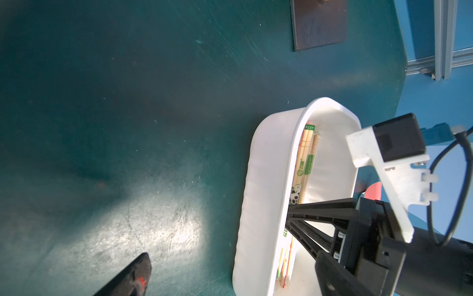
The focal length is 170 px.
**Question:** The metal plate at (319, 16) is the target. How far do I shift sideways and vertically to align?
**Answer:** Right by 11.2 centimeters, up by 14.1 centimeters

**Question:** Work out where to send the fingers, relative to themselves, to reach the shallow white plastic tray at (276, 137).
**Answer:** Right by 3.7 centimeters, up by 3.5 centimeters, forward by 7.3 centimeters

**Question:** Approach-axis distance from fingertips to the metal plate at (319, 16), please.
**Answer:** Roughly 20.6 centimeters

